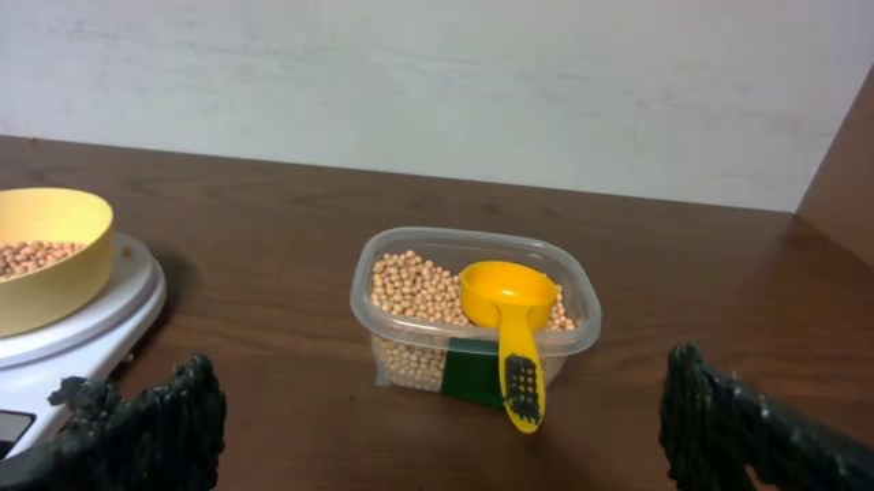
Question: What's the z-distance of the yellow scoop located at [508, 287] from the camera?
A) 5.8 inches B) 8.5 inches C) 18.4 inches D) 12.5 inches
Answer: D

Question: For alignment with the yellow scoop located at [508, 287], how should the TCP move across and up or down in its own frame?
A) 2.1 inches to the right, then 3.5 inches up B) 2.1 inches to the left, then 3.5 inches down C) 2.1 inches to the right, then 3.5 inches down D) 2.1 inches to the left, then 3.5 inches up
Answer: C

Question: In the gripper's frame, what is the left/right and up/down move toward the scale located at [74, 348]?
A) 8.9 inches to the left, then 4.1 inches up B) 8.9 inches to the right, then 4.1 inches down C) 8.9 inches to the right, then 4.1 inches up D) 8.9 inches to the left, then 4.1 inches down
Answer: D

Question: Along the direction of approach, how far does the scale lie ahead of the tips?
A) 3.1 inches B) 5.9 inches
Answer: B

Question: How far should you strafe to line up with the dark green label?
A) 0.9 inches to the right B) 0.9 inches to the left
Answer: A

